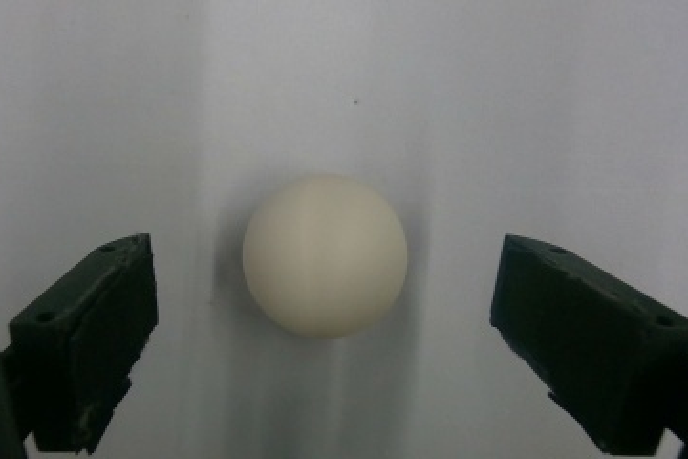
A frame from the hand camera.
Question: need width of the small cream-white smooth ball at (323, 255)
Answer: 3.9 centimetres

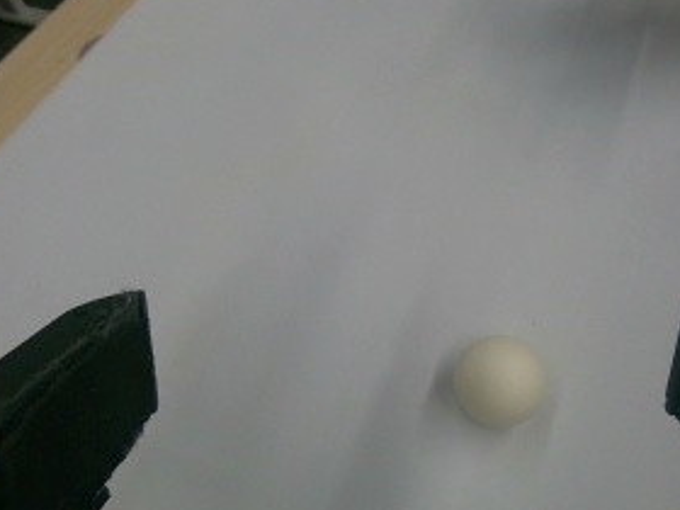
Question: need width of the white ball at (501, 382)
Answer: 3.8 centimetres

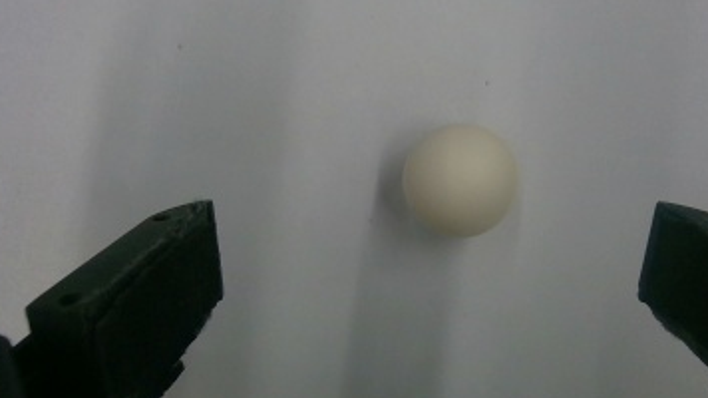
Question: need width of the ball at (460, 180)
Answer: 3.9 centimetres

